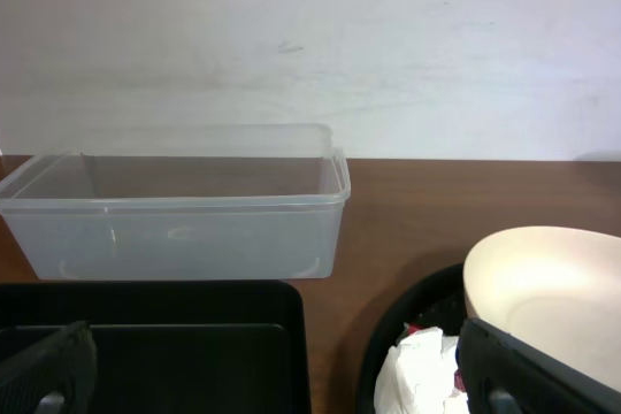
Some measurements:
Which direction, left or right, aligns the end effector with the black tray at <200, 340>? Left
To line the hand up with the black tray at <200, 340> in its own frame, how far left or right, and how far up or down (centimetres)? Left by 6.2 centimetres, down by 15.4 centimetres
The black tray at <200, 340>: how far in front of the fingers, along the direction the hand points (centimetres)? 14.9 centimetres
